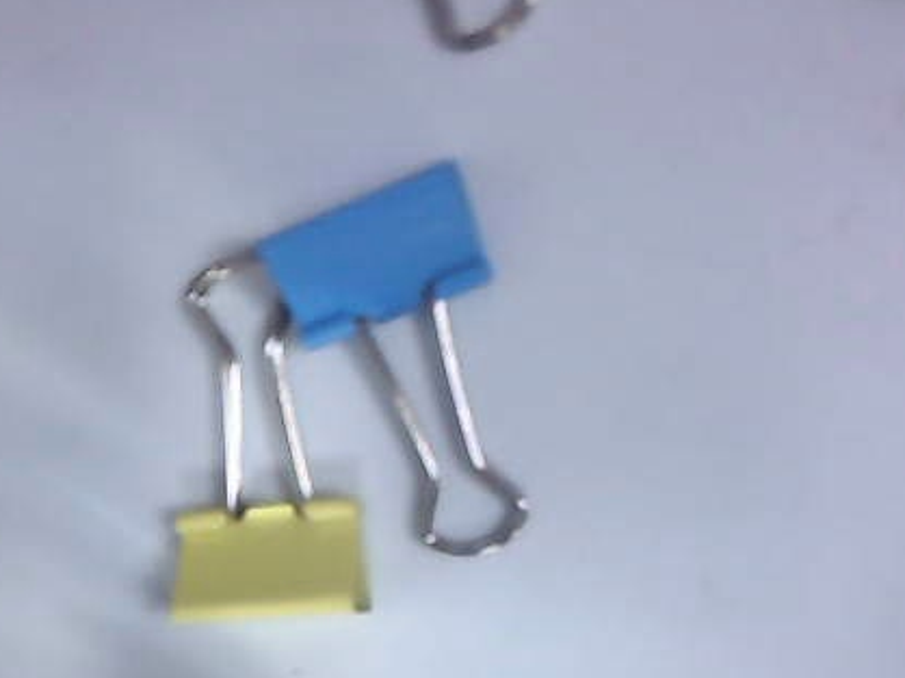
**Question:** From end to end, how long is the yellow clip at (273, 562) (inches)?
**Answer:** 1.0 inches

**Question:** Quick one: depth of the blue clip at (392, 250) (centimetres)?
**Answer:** 11.9 centimetres

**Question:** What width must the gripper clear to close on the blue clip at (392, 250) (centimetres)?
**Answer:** 1.5 centimetres

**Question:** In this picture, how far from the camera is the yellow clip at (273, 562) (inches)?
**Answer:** 5.1 inches

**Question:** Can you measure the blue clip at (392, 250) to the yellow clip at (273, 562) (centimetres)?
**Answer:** 4.3 centimetres

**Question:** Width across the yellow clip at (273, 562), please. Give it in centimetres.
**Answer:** 1.5 centimetres

